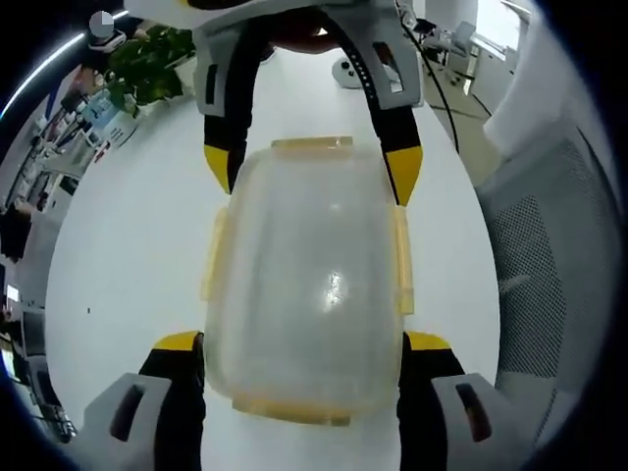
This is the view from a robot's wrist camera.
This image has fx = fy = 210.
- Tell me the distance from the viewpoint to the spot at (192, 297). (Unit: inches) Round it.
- 7 in
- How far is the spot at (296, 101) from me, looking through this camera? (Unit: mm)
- 295 mm
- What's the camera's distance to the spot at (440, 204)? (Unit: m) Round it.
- 0.19 m
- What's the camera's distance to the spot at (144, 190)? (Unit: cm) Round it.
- 27 cm
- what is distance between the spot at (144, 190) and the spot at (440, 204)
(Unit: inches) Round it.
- 17 in
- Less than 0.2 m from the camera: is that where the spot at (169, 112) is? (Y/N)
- N
